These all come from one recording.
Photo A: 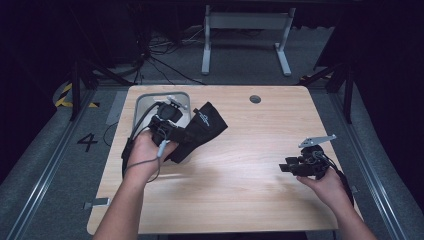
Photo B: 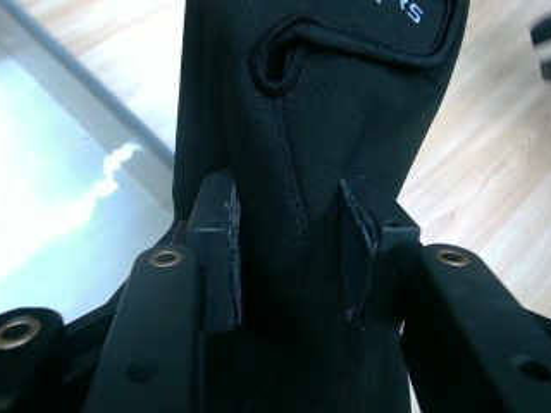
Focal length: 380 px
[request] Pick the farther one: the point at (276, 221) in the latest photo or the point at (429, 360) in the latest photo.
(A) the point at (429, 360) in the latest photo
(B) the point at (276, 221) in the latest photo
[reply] B
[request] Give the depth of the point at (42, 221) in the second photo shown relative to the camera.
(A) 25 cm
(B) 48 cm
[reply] A
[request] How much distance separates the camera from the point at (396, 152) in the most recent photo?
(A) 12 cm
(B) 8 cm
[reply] A
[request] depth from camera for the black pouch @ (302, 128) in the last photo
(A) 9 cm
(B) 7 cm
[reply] A
